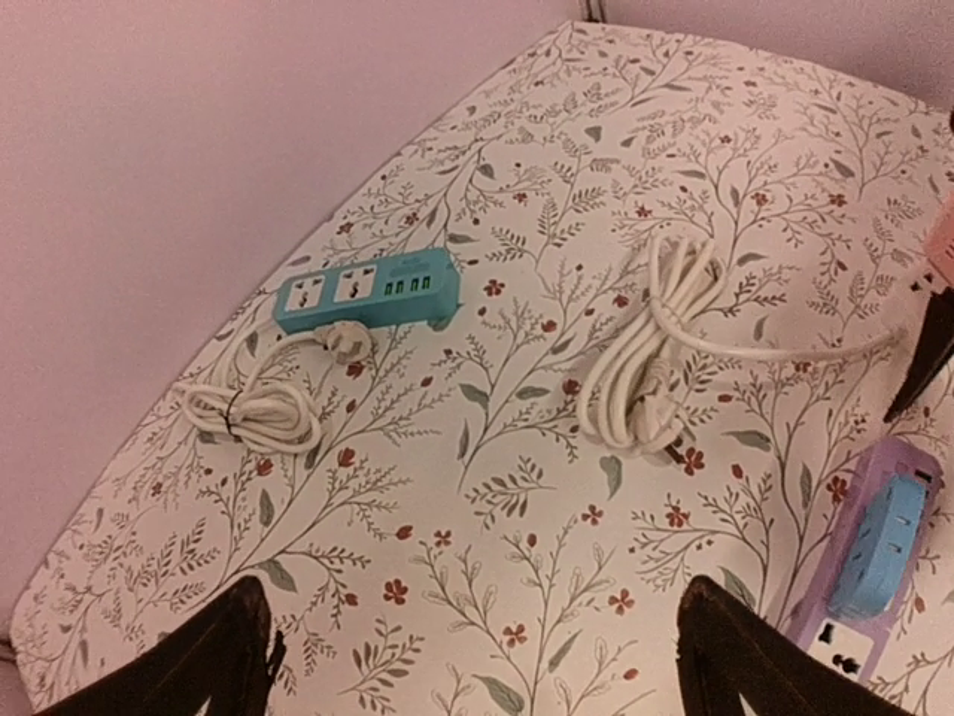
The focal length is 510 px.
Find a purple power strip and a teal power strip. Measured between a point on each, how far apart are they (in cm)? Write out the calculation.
Purple power strip: pixel (832, 640), depth ≈ 17.8 cm
Teal power strip: pixel (409, 287), depth ≈ 38.3 cm
Gap in the image plane ≈ 29.5 cm
Depth gap = 38.3 − 17.8 = 20.5 cm
Straight-line distance = √(gap in the image plane² + depth gap²) = √(29.5² + 20.5²) = 35.9 cm
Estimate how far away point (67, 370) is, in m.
0.36
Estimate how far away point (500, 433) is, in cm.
33.0
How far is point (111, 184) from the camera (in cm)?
33.5
